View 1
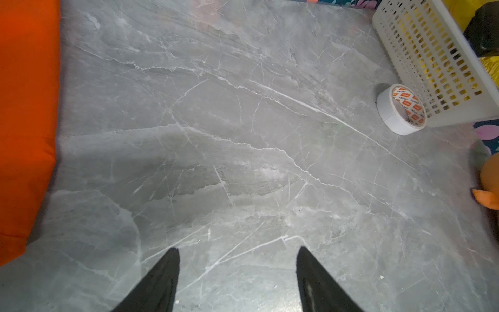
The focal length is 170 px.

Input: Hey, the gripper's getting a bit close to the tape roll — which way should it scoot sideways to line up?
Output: right
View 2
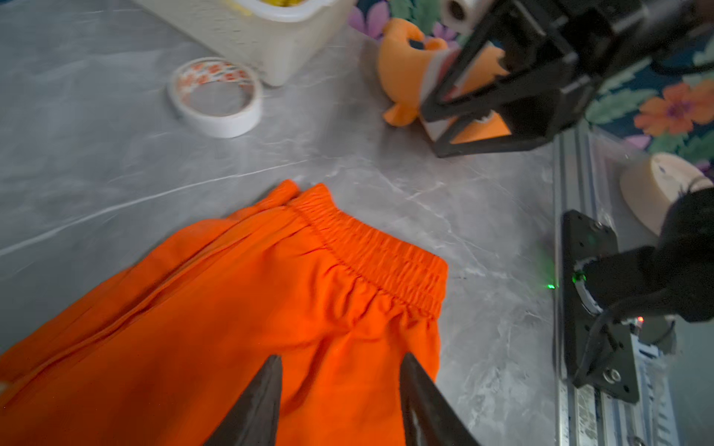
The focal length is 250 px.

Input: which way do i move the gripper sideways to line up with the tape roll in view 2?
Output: left
